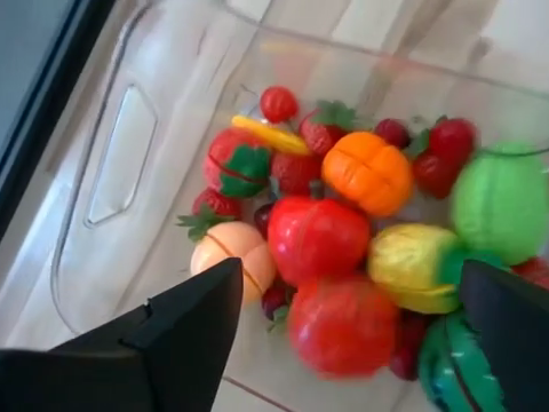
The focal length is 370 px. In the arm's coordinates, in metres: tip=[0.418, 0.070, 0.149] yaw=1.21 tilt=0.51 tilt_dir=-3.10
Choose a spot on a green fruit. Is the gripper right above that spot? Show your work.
Green fruit: pixel (503, 195)
Going straight down, the gripper lands at: (376, 264)
Gap right in the picture ≈ 0.065 m
Gap up in the picture ≈ 0.035 m
Picture right, in the arm's axes = (cos(yaw), sin(yaw)) = (cos(1.21), sin(1.21)) = (0.353, 0.936)
Picture up, in the arm's axes = (-sin(yaw), cos(yaw)) = (-0.936, 0.353)
Move = gap right × picture right + gap up × picture up = 0.065 × (0.353, 0.936) + 0.035 × (-0.936, 0.353) = (-0.010, 0.073) m
Target = tip + move = (0.418, 0.070) + (-0.010, 0.073) = (0.408, 0.143) m
Distance to move = √((-0.010)² + 0.073²) = 0.074 m
Lined up (within 0.02 m)? 0.074 ≥ 0.02, so no
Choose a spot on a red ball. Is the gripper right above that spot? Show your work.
Red ball: pixel (343, 313)
Going straight down, the gripper lands at: (376, 264)
Gap right in the picture ≈ -0.016 m
Gap up in the picture ≈ -0.023 m
Picture right, in the arm's axes = (cos(yaw), sin(yaw)) = (cos(1.21), sin(1.21)) = (0.353, 0.936)
Picture up, in the arm's axes = (-sin(yaw), cos(yaw)) = (-0.936, 0.353)
Move = gap right × picture right + gap up × picture up = -0.016 × (0.353, 0.936) + (-0.023) × (-0.936, 0.353) = (0.016, -0.023) m
Target = tip + move = (0.418, 0.070) + (0.016, -0.023) = (0.434, 0.047) m
Distance to move = √(0.016² + (-0.023)²) = 0.028 m
Lined up (within 0.02 m)? 0.028 ≥ 0.02, so no
